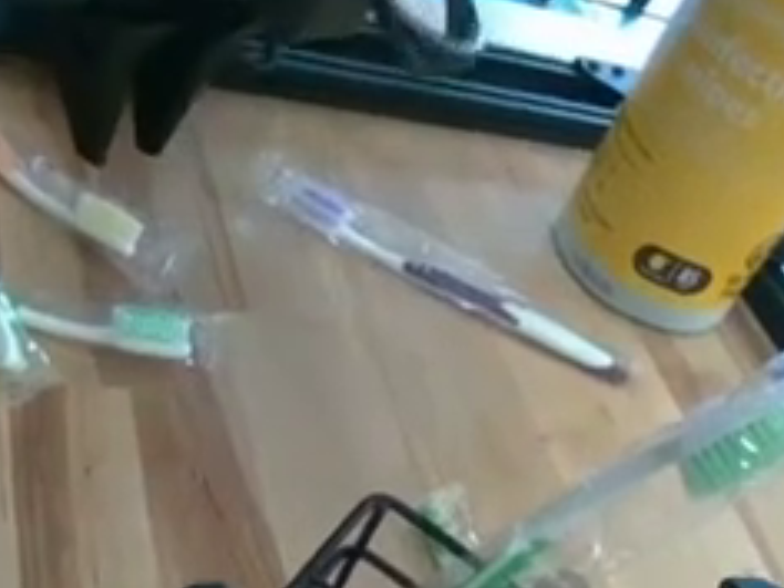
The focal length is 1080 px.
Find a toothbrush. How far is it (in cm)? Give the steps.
Location: (320, 207)
Opposite edges: (274, 182), (621, 380)
Size in the image = √((621 - 274)² + (380 - 182)²) = 400 px
Actual size ≈ 19.3 cm
Depth = focal length · actual size / size in the image = 1080 · 19.3 / 400 = 52.1 cm
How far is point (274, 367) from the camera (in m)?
0.439
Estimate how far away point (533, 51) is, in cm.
67.4
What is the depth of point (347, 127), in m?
0.582
